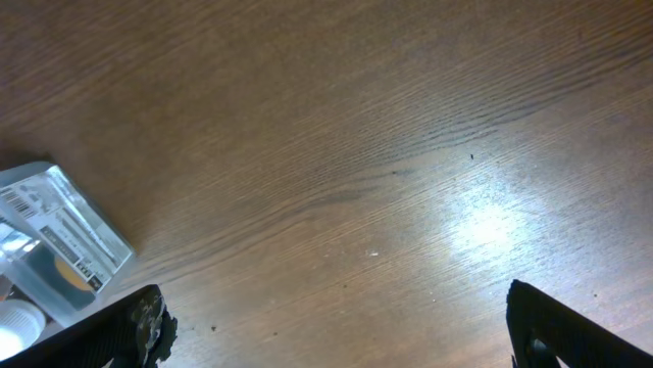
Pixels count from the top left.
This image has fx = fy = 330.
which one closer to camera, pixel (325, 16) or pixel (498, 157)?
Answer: pixel (325, 16)
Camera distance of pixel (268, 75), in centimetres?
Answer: 25.3
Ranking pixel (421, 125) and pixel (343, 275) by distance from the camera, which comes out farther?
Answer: pixel (343, 275)
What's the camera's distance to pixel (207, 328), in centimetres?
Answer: 33.2
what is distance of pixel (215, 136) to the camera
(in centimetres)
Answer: 26.6
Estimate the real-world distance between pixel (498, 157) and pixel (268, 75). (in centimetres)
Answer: 20.6
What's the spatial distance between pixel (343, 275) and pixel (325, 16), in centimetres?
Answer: 22.6
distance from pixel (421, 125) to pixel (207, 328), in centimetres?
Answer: 28.4
